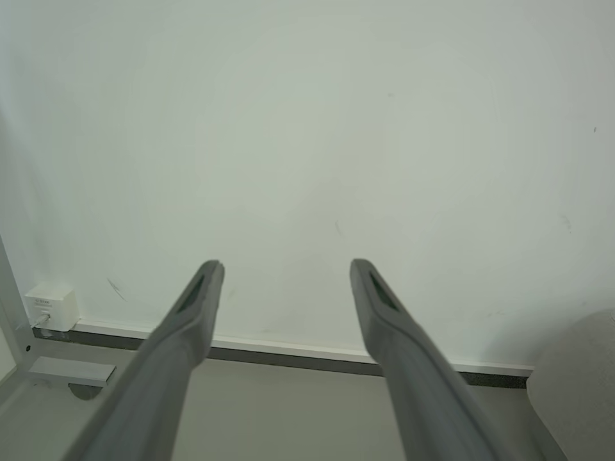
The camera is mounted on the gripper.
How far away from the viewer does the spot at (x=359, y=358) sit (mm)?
Its depth is about 712 mm.
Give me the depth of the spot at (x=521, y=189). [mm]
It's about 576 mm away.
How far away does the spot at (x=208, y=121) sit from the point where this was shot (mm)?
Somewhere near 496 mm.
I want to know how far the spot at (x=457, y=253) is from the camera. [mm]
Maybe 624 mm.
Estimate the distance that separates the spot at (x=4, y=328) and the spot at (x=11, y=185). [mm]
Approximately 260 mm.
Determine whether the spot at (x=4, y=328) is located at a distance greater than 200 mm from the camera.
Yes
